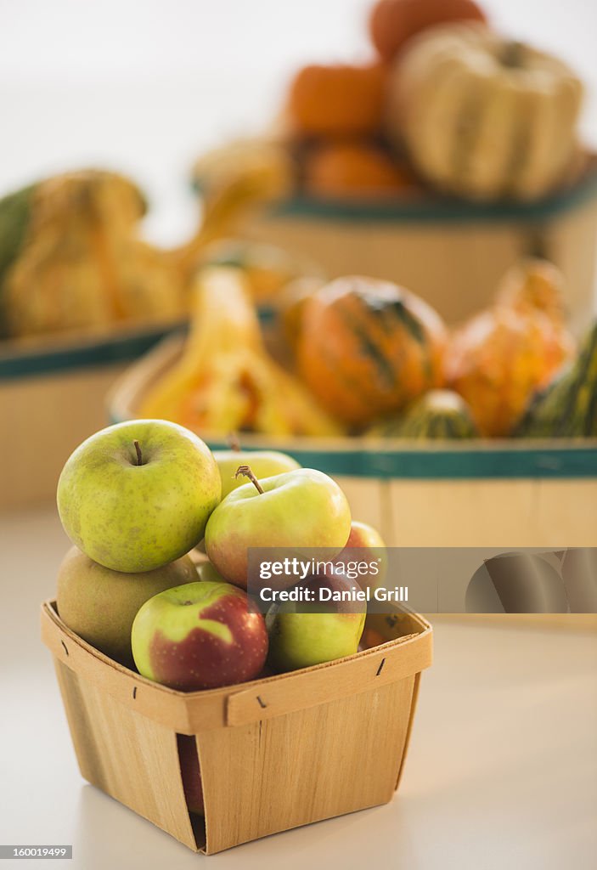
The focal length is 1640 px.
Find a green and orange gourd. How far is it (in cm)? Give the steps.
Location: (368, 347)
Endpoints: (299, 338), (442, 358)
Apparent size = √((442 - 299)² + (358 - 338)²) = 144 px
Real size ≈ 9.6 cm
Depth = focal length · real size / apparent size = 1640 · 9.6 / 144 = 109.3 cm
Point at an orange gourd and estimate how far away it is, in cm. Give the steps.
Location: (510, 348)
Endpoints: (477, 425), (549, 264)
Apparent size = √((549 - 477)² + (425 - 264)²) = 176 px
Real size ≈ 11.5 cm
Depth = focal length · real size / apparent size = 1640 · 11.5 / 176 = 107.2 cm
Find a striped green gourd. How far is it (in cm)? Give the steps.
Location: (431, 419)
Endpoints: (369, 430), (470, 413)
Apparent size = √((470 - 369)² + (430 - 413)²) = 102 px
Real size ≈ 6.3 cm
Depth = focal length · real size / apparent size = 1640 · 6.3 / 102 = 101.3 cm
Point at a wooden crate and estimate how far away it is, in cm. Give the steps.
Location: (245, 735)
Endpoints: (73, 740), (409, 730)
Apparent size = √((409 - 73)² + (740 - 730)²) = 336 px
Real size ≈ 15.8 cm
Depth = focal length · real size / apparent size = 1640 · 15.8 / 336 = 77.1 cm
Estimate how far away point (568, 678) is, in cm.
92.3
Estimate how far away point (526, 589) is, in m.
0.934
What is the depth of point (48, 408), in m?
1.175
